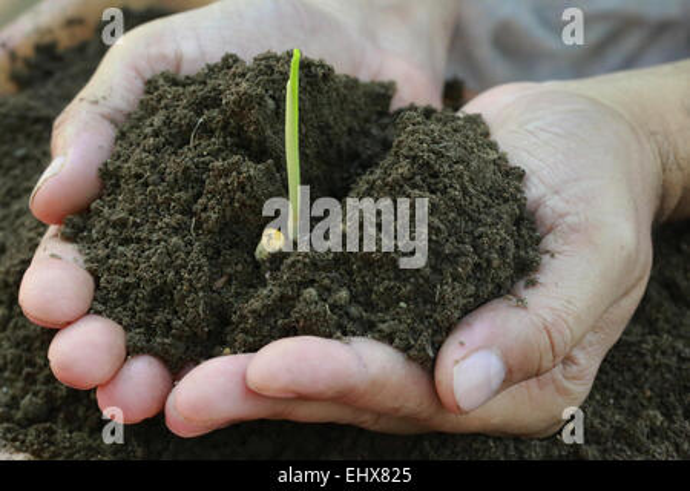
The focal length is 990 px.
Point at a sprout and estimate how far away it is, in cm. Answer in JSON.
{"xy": [292, 166], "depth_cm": 26.4}
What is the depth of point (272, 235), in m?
0.271
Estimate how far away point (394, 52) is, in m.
0.382
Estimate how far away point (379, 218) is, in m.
0.264
